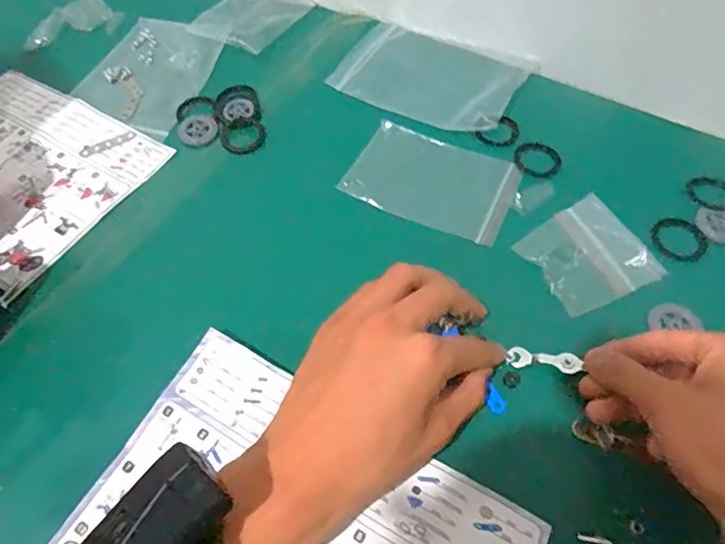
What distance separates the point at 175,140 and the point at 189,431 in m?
0.263

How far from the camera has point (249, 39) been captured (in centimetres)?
52.2

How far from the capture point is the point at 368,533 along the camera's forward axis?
302mm

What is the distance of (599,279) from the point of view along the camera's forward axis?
1.197ft

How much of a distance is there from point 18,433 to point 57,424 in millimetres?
23

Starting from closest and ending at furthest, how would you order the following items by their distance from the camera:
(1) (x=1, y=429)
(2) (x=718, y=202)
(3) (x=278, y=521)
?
1. (3) (x=278, y=521)
2. (1) (x=1, y=429)
3. (2) (x=718, y=202)

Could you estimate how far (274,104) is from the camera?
0.490 meters

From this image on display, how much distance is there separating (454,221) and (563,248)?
0.081 m

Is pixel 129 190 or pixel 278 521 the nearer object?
pixel 278 521

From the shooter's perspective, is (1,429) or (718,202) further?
(718,202)

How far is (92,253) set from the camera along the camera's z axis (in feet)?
1.350

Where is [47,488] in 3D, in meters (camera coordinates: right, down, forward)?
(-0.209, 0.143, 0.364)

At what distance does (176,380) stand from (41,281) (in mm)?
144

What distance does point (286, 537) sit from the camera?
0.845 ft

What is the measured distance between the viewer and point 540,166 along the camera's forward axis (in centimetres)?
44.6

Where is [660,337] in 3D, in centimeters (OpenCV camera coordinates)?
(17.3, 3.7, 31.8)

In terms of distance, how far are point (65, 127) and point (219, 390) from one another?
1.017ft

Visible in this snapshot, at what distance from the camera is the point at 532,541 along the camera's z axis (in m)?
0.288

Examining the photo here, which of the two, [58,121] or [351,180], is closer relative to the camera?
[351,180]

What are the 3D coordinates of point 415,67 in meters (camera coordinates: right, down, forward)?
(0.050, -0.193, 0.505)

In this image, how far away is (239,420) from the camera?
33.3cm

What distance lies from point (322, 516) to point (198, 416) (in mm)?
109

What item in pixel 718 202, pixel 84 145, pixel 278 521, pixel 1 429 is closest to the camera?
pixel 278 521
